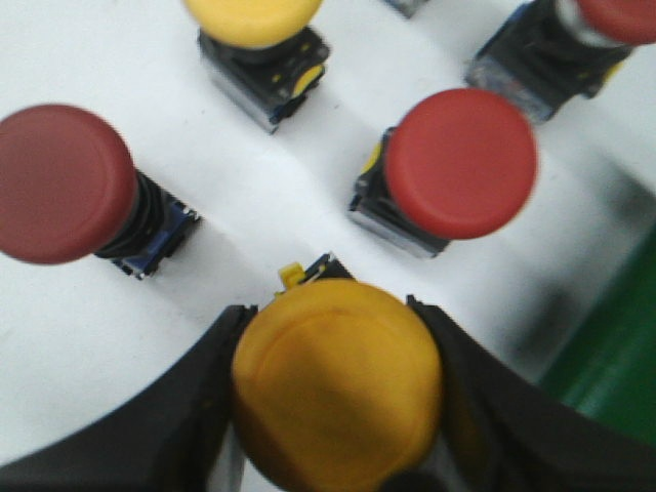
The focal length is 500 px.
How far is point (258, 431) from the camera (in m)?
0.091
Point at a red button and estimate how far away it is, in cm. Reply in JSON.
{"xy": [67, 169], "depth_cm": 11.8}
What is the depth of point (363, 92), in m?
0.202
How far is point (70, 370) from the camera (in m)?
0.185
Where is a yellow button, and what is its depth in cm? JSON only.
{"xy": [338, 368], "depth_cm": 9.1}
